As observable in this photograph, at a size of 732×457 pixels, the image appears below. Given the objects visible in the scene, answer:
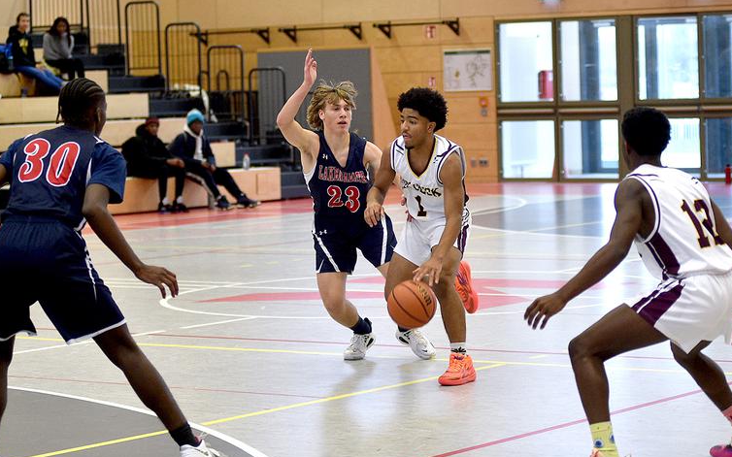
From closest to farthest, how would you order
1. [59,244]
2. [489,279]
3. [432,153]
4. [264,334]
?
[59,244], [432,153], [264,334], [489,279]

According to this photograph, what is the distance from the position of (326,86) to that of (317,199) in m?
0.71

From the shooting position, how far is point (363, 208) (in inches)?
331

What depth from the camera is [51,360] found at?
8.58 metres

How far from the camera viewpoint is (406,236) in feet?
25.4

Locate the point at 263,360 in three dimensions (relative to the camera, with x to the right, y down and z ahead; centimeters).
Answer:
(-64, 82, 825)

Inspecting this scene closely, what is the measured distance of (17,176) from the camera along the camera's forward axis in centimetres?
546

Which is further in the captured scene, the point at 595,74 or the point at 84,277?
the point at 595,74

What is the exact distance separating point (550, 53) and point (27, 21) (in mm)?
10188

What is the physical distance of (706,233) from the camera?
525 centimetres

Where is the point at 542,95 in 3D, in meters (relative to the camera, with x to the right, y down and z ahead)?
(3.57, -2.69, 26.90)

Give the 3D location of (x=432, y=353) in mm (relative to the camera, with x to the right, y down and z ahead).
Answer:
(411, 774, 8194)

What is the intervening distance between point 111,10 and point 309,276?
17.3m

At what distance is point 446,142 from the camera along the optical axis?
753 cm

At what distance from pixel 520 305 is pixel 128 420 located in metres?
4.47

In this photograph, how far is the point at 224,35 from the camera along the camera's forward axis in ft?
96.6

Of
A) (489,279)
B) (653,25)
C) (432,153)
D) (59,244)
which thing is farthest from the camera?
(653,25)

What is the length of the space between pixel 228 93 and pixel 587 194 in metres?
8.01

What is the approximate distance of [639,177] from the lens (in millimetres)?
5227

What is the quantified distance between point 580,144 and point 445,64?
3.23 metres

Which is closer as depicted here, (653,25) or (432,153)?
(432,153)

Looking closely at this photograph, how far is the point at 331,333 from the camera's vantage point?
30.6 ft

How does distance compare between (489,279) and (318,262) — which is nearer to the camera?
(318,262)
